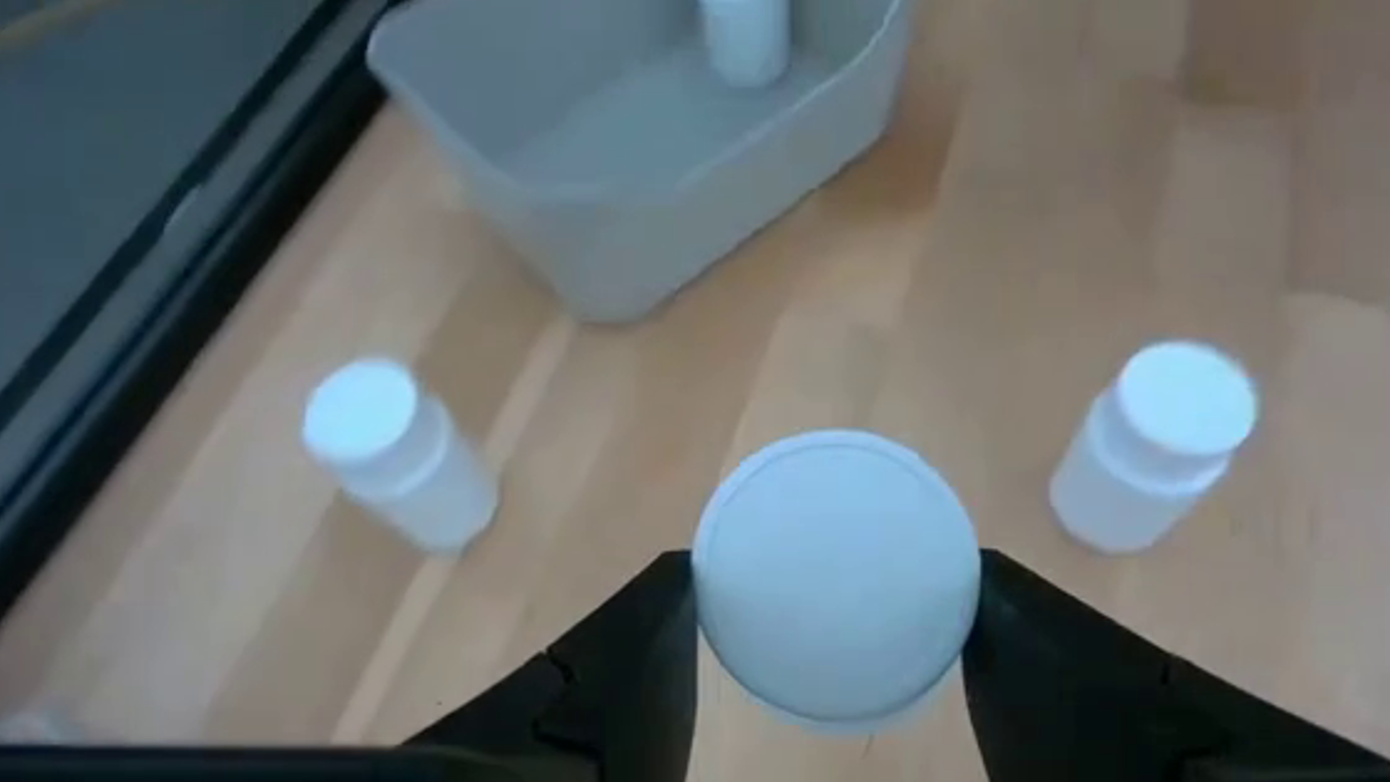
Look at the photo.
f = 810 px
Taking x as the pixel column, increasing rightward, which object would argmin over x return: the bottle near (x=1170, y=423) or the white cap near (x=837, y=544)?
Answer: the white cap
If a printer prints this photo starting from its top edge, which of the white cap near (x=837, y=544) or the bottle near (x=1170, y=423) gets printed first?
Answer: the bottle
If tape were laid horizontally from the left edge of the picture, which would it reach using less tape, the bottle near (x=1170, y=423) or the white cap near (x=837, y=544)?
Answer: the white cap
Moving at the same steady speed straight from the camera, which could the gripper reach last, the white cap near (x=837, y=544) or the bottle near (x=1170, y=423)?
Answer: the bottle
